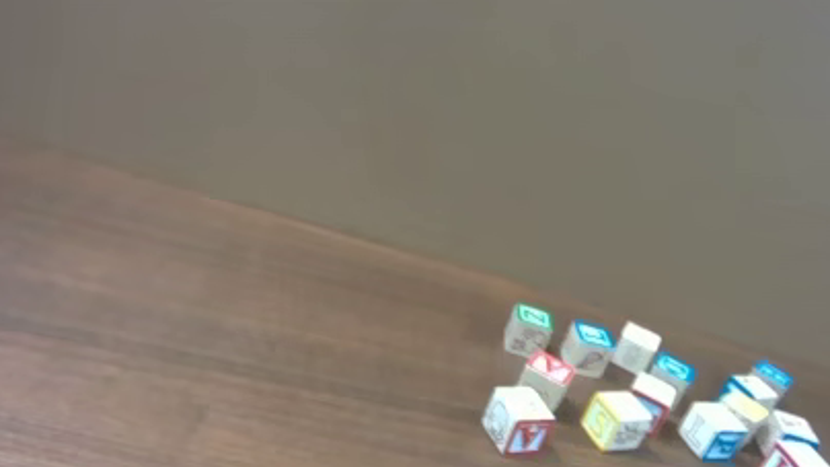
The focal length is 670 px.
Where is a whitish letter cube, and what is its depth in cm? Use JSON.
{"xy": [516, 420], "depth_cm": 40.1}
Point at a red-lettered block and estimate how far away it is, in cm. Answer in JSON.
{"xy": [547, 375], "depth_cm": 45.4}
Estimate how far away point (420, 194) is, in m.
0.60
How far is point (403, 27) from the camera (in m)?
0.54
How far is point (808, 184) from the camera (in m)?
0.60
